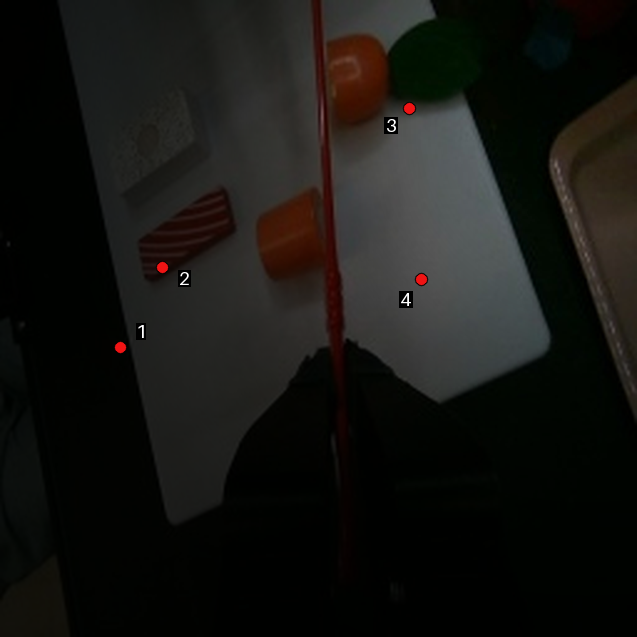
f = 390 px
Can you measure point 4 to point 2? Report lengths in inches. 7.1 in
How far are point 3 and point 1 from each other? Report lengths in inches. 9.7 in
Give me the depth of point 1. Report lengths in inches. 11.7 in
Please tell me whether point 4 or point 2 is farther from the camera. point 2
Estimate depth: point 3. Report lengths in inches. 9.9 in
